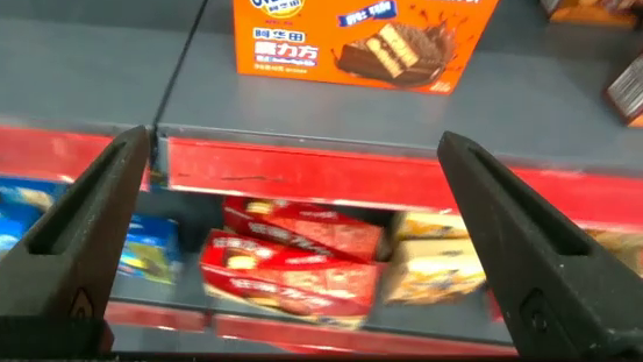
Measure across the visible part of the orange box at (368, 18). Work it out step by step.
Physical span ≈ 16.7 cm
Edge pixels: (235, 18), (488, 18)
Span in the image = 488 - 235 = 253 px
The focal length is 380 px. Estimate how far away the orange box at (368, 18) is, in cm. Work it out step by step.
Depth = focal length × physical span / span in the image = 380 × 16.7 / 253 = 25.1 cm
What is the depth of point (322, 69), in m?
0.291
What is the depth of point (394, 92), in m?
0.293
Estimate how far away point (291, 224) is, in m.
0.492
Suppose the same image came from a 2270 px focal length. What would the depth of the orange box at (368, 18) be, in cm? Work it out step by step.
Depth = focal length × physical span / span in the image = 2270 × 16.7 / 253 = 149.8 cm
